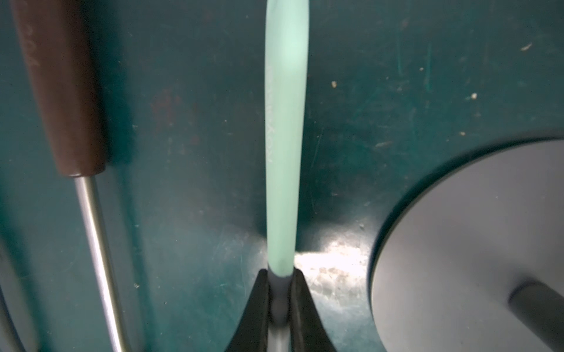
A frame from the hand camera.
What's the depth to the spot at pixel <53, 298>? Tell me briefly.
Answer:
Its depth is about 13.9 cm.
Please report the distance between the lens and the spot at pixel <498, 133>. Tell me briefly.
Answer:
I'd say 8.0 cm.
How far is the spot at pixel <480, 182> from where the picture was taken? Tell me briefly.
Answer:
The camera is 8.2 cm from the spot at pixel <480, 182>.
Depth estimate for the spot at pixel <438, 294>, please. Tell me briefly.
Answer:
The camera is 9.5 cm from the spot at pixel <438, 294>.
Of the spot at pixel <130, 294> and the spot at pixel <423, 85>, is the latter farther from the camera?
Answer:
Nope
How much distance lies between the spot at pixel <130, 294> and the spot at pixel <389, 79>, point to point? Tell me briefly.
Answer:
Roughly 18.6 cm in a straight line.
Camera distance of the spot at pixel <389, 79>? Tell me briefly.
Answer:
The spot at pixel <389, 79> sits about 8.1 cm away.
